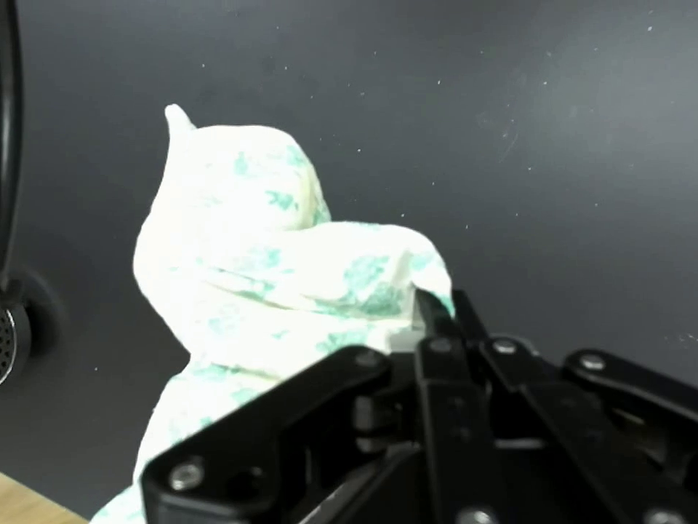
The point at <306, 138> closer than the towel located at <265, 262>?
no
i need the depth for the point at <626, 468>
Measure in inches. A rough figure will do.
3 in
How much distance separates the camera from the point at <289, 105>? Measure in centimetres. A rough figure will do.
39 cm
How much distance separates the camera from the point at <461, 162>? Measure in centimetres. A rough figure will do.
37 cm
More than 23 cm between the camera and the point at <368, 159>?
yes
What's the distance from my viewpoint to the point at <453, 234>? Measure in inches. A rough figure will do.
15 in
